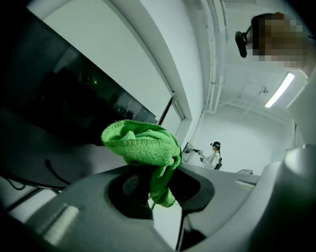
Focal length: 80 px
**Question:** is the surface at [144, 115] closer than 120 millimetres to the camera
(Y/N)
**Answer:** N

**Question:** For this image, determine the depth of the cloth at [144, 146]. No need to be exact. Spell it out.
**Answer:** eighty-four millimetres

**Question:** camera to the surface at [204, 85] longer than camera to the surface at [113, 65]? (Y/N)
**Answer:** Y

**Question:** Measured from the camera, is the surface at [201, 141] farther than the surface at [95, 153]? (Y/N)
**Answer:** Y

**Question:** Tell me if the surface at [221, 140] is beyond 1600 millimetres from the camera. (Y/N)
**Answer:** Y

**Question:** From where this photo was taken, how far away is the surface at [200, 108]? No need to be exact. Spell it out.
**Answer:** two thousand three hundred twenty millimetres

